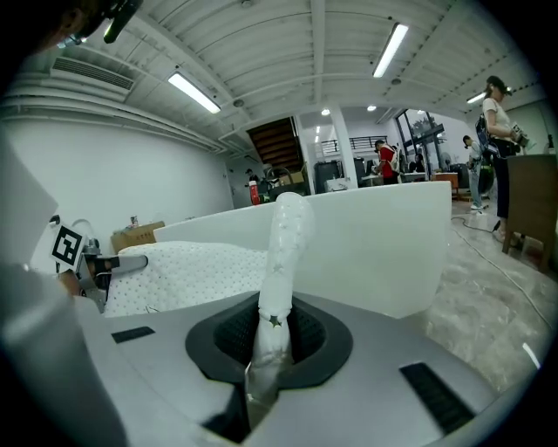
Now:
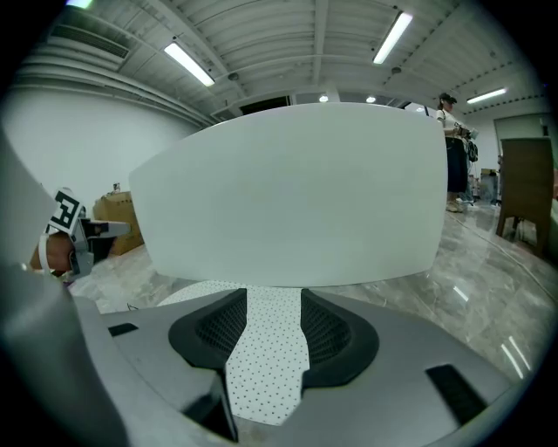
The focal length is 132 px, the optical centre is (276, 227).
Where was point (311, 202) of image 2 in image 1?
[327, 277]
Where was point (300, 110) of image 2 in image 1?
[319, 202]
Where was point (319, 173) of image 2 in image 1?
[334, 257]
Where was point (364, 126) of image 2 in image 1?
[376, 212]
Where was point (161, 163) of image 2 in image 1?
[189, 233]
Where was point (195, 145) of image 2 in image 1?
[223, 225]
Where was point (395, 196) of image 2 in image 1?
[397, 266]
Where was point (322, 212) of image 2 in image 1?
[335, 284]
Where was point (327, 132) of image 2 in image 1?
[343, 223]
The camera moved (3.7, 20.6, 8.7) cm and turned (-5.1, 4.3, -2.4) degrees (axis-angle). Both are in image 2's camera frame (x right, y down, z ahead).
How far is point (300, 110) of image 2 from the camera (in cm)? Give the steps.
Match in image 1: (319, 202)
Lens distortion: too large to triangulate
Depth by eye ≈ 27.5 cm
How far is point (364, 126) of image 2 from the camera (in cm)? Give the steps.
Match in image 1: (376, 212)
Lens distortion: too large to triangulate
Depth by eye ≈ 26.1 cm
